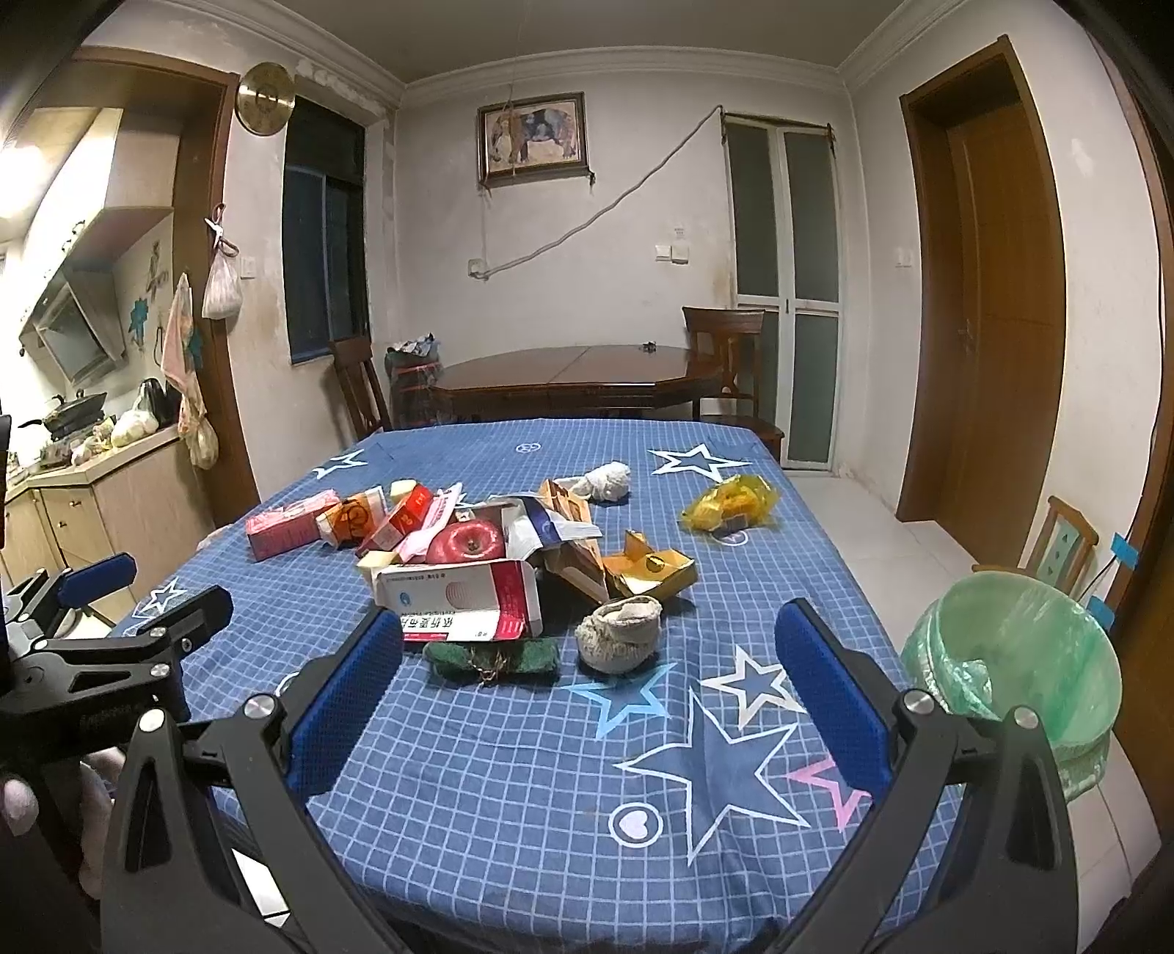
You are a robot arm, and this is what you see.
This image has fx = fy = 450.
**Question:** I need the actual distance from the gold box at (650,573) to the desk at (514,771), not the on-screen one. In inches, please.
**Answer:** 7.1in.

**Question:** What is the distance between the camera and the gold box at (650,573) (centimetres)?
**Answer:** 34.3cm.

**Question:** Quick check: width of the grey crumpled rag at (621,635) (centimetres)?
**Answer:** 5.8cm.

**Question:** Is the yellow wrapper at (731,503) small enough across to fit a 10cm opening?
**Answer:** Yes.

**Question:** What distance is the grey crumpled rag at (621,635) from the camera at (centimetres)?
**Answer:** 28.1cm.

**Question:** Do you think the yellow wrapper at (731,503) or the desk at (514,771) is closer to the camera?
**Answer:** The desk.

